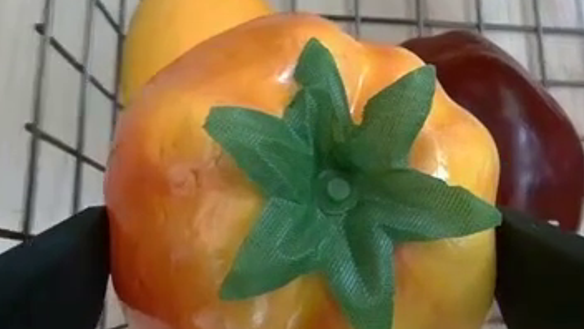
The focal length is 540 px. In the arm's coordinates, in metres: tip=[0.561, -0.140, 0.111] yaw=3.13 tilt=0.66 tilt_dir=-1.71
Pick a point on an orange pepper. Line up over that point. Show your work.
Orange pepper: at (304, 205)
Going straight down, the gripper lands at: (313, 237)
Offset right in the image ~ -0.006 m
Offset up in the image ~ 0.002 m
Image right, in the arm's axes = (cos(yaw), sin(yaw)) = (cos(3.13), sin(3.13)) = (-1.000, 0.012)
Image up, in the arm's axes = (-sin(yaw), cos(yaw)) = (-0.012, -1.000)
Move = offset right * image right + offset up * image up = -0.006 * (-1.000, 0.012) + 0.002 * (-0.012, -1.000) = (0.006, -0.002) m
New position = tip + move = (0.561, -0.140) + (0.006, -0.002) = (0.567, -0.142) m
Distance to move = sqrt(0.006**2 + (-0.002)**2) = 0.006 m
Lined up already (within 0.02 m)? 0.006 < 0.02, so yes
